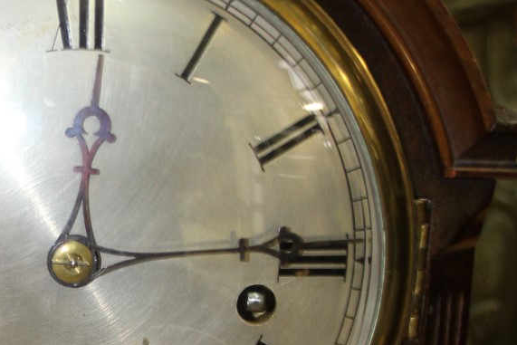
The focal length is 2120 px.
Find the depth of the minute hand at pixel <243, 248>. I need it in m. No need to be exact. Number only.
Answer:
0.63
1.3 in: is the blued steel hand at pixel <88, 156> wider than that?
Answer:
Nope.
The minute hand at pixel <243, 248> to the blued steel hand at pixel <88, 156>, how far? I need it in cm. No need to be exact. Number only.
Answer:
5
